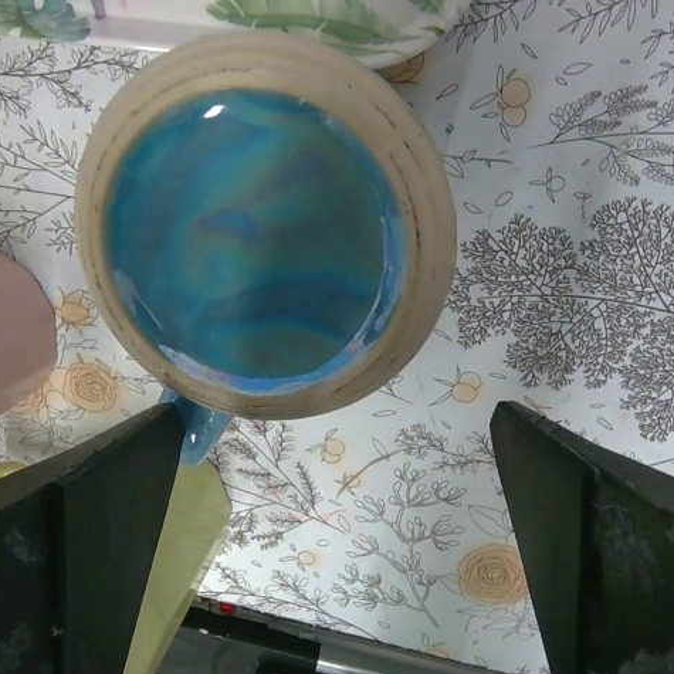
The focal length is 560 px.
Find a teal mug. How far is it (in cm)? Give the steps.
Location: (266, 220)
Opposite edges: (171, 53), (359, 398)
Size in the image = sqrt((359 - 171)**2 + (398 - 53)**2) = 393 px
True size ~ 8.1 cm
Depth = focal length * true size / size in the image = 560 * 8.1 / 393 = 11.5 cm
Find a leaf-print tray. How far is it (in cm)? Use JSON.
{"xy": [382, 31], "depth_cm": 19.6}
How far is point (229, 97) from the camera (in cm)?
10.4
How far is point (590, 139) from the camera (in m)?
0.203
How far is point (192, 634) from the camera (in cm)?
31.7
